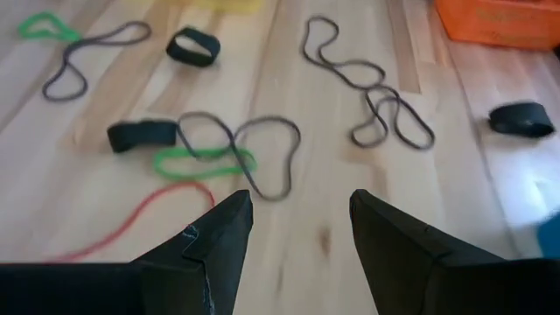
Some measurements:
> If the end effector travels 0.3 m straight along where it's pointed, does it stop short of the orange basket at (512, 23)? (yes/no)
no
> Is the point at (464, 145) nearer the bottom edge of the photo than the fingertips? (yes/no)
no
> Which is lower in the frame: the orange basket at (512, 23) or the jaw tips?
the jaw tips
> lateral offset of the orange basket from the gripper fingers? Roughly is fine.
right: 0.25 m
